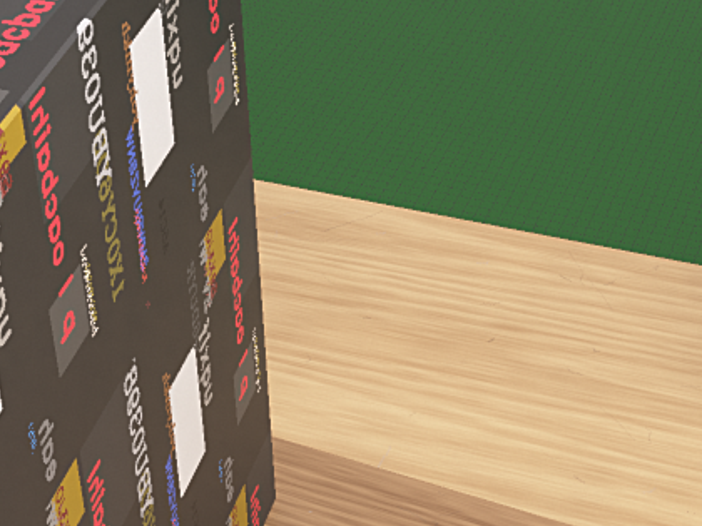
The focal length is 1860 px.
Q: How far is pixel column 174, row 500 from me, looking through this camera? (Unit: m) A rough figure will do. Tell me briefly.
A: Approximately 0.43 meters.
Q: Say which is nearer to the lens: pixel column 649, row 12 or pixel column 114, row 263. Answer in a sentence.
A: I'd say pixel column 114, row 263.
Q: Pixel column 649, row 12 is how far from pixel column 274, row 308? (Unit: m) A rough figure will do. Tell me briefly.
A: Approximately 1.79 meters.
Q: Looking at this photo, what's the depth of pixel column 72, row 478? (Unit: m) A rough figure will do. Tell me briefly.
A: Roughly 0.36 meters.
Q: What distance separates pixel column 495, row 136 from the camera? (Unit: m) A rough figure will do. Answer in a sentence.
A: Pixel column 495, row 136 sits about 2.08 meters away.
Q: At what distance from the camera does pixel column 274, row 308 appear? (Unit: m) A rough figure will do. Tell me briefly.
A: Maybe 0.58 meters.
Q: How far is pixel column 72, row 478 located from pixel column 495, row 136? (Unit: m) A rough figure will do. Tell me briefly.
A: 1.74 meters
